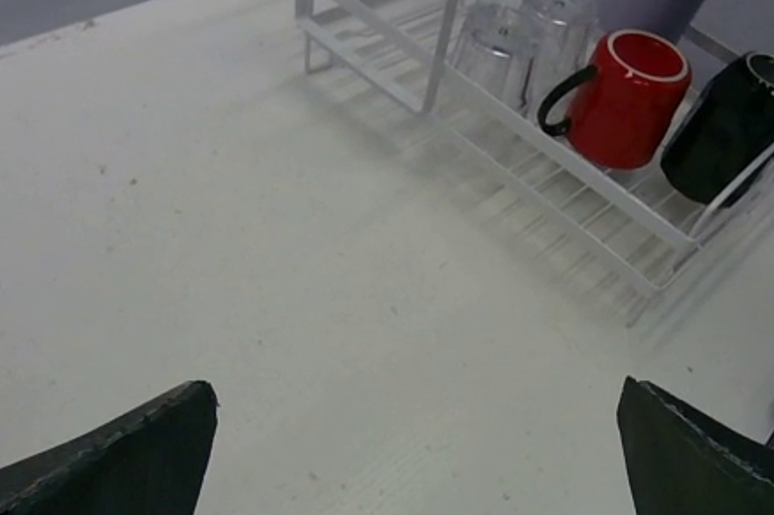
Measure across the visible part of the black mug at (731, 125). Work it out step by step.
Actual size ≈ 6.7 cm
Opposite edges: (702, 96), (759, 153)
Size in pixels = √((759 - 702)² + (153 - 96)²) = 81 px
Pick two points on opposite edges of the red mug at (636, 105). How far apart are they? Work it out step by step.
Actual size ≈ 8.7 cm
Opposite edges: (581, 71), (668, 126)
Size in pixels = √((668 - 581)² + (126 - 71)²) = 103 px
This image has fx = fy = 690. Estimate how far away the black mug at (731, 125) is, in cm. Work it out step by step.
Depth = focal length · actual size / size in pixels = 690 · 6.7 / 81 = 57.1 cm
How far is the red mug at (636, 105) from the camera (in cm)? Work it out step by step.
Depth = focal length · actual size / size in pixels = 690 · 8.7 / 103 = 58.3 cm
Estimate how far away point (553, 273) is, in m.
0.578
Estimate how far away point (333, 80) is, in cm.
66.7
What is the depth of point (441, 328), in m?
0.520
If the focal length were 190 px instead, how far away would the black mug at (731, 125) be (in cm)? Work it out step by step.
Depth = focal length · actual size / size in pixels = 190 · 6.7 / 81 = 15.7 cm
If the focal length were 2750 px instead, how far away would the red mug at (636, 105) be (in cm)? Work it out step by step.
Depth = focal length · actual size / size in pixels = 2750 · 8.7 / 103 = 232.3 cm
